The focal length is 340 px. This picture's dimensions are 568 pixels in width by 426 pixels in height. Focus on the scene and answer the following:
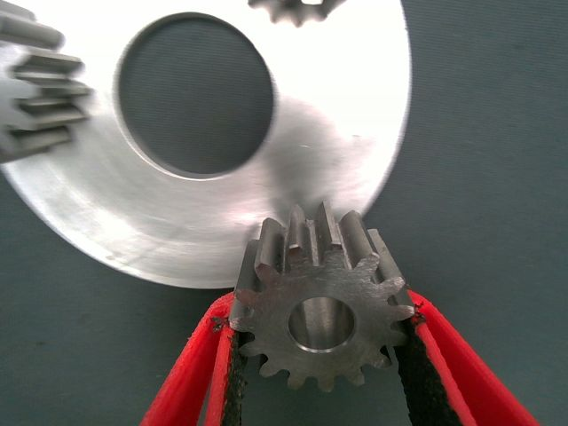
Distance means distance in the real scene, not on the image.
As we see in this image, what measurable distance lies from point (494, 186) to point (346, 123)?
0.226 ft

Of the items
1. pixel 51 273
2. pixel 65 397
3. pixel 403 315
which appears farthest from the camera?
pixel 65 397

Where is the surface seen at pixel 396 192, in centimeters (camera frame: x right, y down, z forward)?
(4.3, -1.0, 13.4)

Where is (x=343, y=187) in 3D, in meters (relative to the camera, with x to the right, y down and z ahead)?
(0.021, -0.011, 0.125)

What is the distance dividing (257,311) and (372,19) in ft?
0.31

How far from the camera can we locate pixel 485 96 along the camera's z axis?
124 millimetres

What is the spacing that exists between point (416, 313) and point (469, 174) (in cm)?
8.0

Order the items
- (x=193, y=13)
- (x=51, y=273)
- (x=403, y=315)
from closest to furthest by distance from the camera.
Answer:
(x=403, y=315) < (x=193, y=13) < (x=51, y=273)

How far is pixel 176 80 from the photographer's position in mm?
116

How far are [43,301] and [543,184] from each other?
21.4cm

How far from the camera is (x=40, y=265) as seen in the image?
0.14m

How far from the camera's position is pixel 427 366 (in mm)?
68

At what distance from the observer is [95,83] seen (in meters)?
0.11

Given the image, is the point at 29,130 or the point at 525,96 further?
the point at 525,96

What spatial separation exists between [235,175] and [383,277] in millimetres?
68

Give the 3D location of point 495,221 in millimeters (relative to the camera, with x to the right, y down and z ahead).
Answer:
(87, 1, 142)

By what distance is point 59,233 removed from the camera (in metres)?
0.13

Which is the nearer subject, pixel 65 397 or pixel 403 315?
pixel 403 315

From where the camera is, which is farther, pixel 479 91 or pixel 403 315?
pixel 479 91

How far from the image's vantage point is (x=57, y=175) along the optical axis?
0.390ft

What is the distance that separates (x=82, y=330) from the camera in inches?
5.91

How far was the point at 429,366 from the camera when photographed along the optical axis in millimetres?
67

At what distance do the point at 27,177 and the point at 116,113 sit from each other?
0.04 meters
